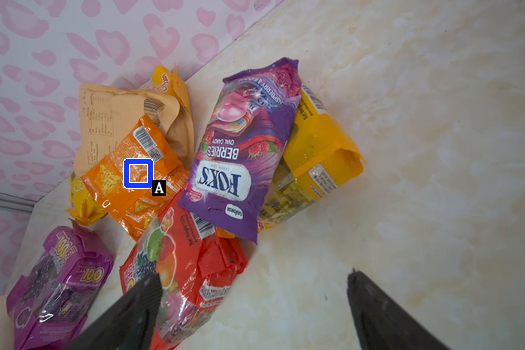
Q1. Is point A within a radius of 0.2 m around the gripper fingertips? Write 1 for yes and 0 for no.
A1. 0

